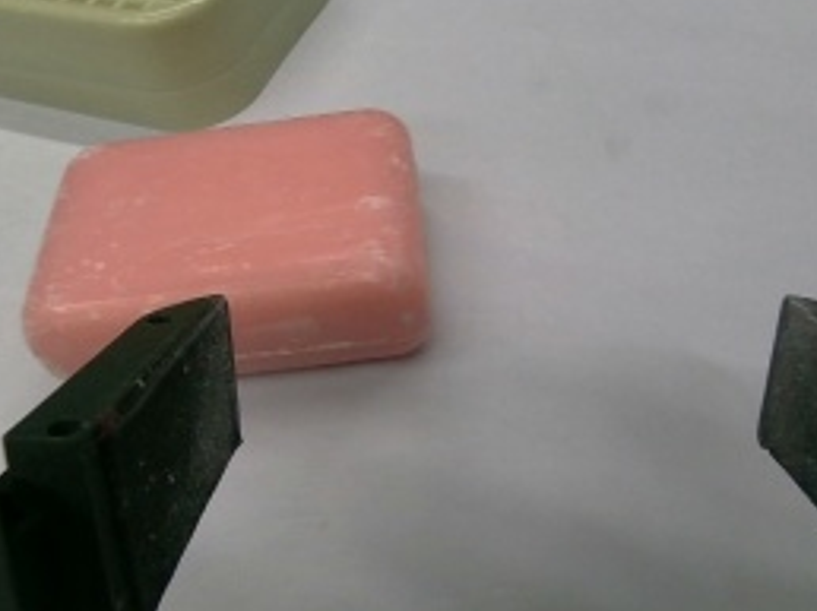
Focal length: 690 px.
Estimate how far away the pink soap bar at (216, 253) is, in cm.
13.1
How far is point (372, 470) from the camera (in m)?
0.135
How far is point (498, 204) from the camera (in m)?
0.171
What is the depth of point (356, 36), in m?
0.213
